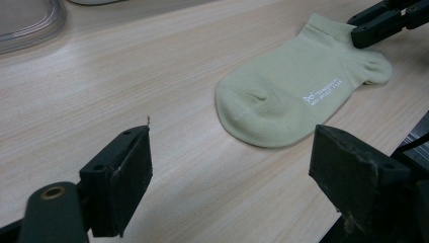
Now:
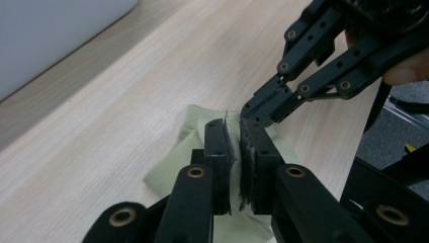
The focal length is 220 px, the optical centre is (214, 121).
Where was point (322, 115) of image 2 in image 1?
[410, 66]
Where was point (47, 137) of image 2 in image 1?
[220, 10]
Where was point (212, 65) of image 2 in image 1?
[326, 14]
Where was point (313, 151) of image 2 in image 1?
[401, 81]
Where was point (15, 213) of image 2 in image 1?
[201, 34]
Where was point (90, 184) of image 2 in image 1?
[244, 39]
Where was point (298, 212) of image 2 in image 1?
on the gripper
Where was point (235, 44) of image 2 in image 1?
[342, 9]
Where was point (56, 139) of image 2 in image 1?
[225, 13]
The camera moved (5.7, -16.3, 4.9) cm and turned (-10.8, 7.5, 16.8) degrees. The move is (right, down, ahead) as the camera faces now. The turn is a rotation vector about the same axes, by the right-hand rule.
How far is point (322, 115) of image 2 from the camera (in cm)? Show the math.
Same point in image 1: (410, 66)
Lens distortion: small
Without the rotation = (410, 66) rotated by (10.8, -7.5, -16.8) degrees = (349, -24)
Parallax in y = -24 - 115 = -139 px
Pixels from centre = -24 - 121 = -145 px
Depth = (focal length * move down - pixels from centre * move ahead) / parallax = (220 * (-16.3) - (-145) * 4.9) / (-139) = (-3586 - (-710.5)) / (-139) = -2875.5 / (-139) = 20.7 cm
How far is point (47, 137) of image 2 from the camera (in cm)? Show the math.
Same point in image 1: (220, 10)
Lens distortion: small
Without the rotation = (220, 10) rotated by (10.8, -7.5, -16.8) degrees = (147, -42)
Parallax in y = -42 - 137 = -179 px
Pixels from centre = -42 - 121 = -163 px
Depth = (focal length * move down - pixels from centre * move ahead) / parallax = (220 * (-16.3) - (-163) * 4.9) / (-179) = (-3586 - (-798.7)) / (-179) = -2787.3 / (-179) = 15.6 cm
